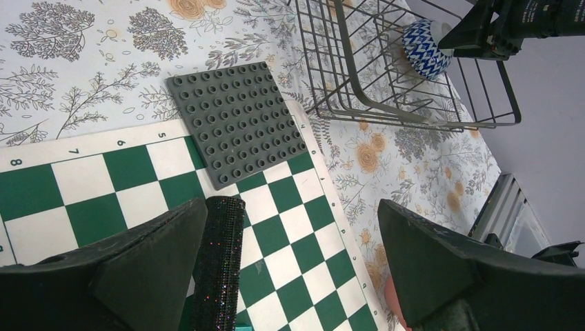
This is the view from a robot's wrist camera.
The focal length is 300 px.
Input: The spot at pixel (x=216, y=129) or the spot at pixel (x=407, y=143), farther from camera?
A) the spot at pixel (x=407, y=143)
B) the spot at pixel (x=216, y=129)
Output: A)
Input: Can you measure the spot at pixel (x=291, y=311) to the spot at pixel (x=130, y=127)?
A) 5.5 inches
B) 17.6 inches
C) 9.9 inches
Output: C)
Input: Does the spot at pixel (x=277, y=113) appear deeper in the image than the spot at pixel (x=130, y=127)?
A) No
B) Yes
Output: B)
